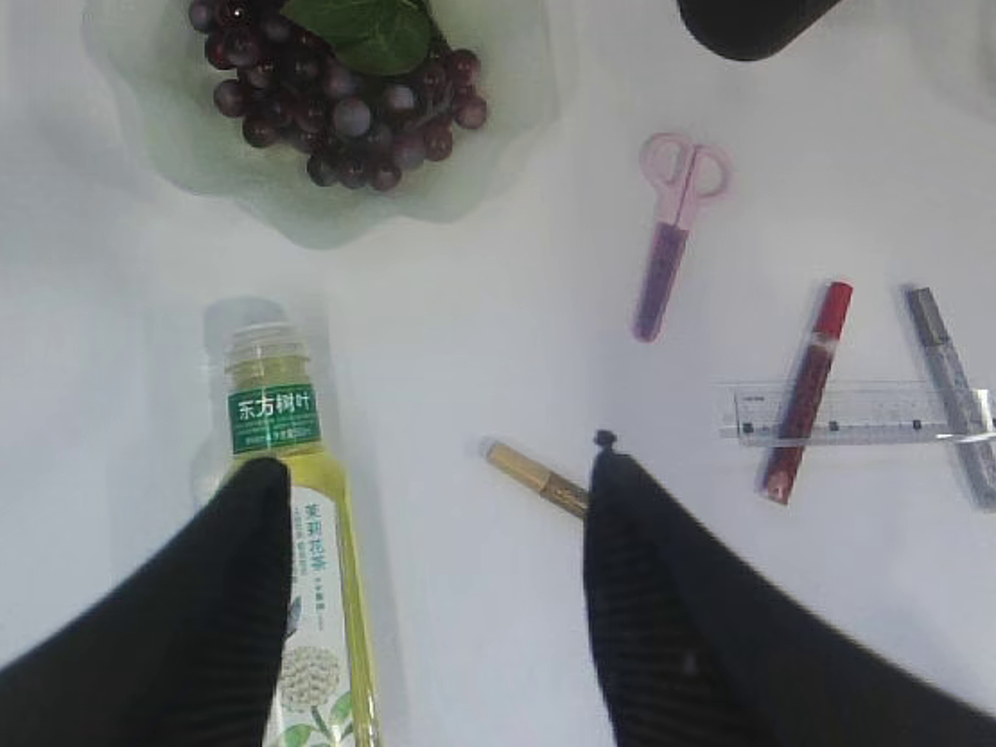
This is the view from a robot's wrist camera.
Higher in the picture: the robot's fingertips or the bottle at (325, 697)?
the robot's fingertips
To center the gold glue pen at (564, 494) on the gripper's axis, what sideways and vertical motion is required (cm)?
6.7cm to the right and 19.0cm down
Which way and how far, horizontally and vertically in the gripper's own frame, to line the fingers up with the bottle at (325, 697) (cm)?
4.5cm to the left and 22.1cm down
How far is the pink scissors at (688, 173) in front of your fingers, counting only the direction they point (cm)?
about 40.2cm
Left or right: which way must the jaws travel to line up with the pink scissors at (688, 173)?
right
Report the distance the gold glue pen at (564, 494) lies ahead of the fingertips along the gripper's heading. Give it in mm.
about 285mm
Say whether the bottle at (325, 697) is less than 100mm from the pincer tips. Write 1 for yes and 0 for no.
0
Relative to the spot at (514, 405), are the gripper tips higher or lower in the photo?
lower
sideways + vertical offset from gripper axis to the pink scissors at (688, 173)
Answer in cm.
14.8cm to the right and 5.0cm down
